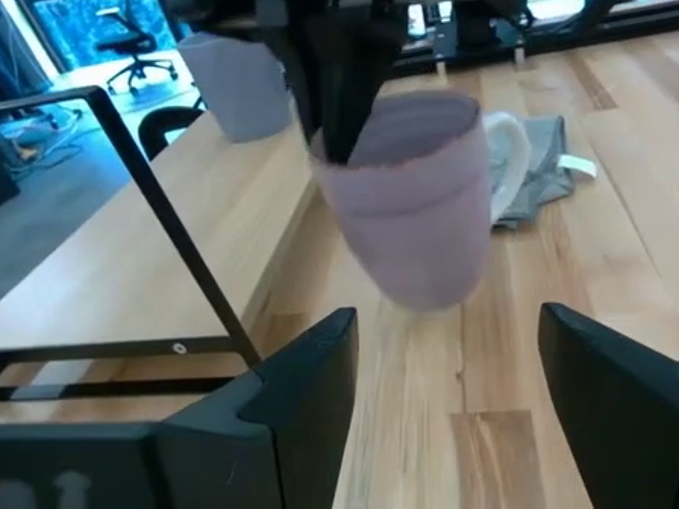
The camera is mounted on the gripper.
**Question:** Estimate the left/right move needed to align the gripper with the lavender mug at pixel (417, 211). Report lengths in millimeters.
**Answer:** left by 3 millimeters

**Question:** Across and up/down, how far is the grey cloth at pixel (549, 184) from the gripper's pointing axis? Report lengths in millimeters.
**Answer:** right by 107 millimeters, then down by 35 millimeters

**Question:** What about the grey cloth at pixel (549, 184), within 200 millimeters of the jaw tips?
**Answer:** no

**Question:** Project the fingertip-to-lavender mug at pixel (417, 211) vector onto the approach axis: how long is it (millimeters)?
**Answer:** 114 millimeters

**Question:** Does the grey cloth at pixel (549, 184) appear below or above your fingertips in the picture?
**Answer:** above

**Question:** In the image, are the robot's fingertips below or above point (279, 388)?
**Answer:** above

